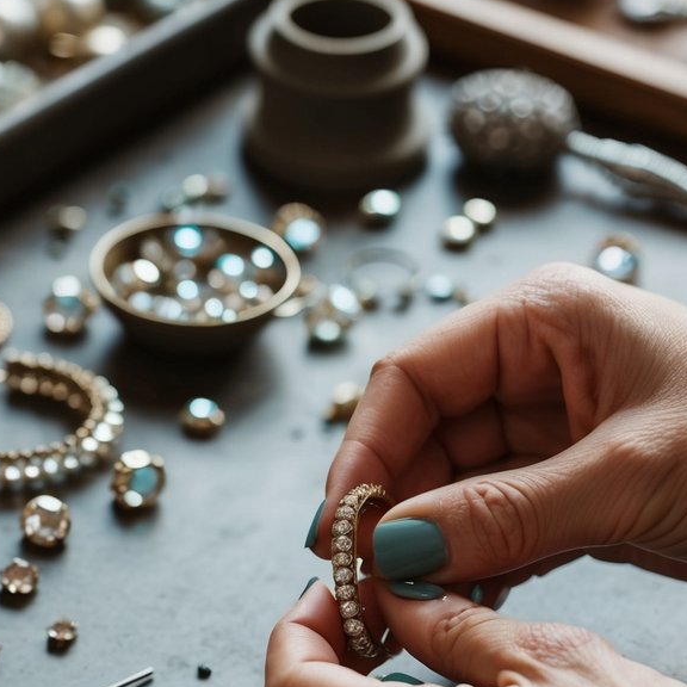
1. What distance is the brass bowl @ [190, 330] from the camera at?
0.677 m.
2. What distance is the bowl of rhinestones @ [193, 280] from the camera at?
0.710 m.
3. What distance is the beaded bangle @ [26, 458] from the camera at?
0.657 m.
4. What distance is point [299, 217] from the camera at?
0.744 m.
5. What distance is point [656, 589] from the camera at?
0.634 m.
6. What distance is point [649, 528] from the camera at?
0.576 m.
7. Point [211, 571] is how far from the camera?
0.634 m.
8. distance from the beaded bangle @ [26, 458] to the brass bowl @ [190, 330]?
0.060 m.
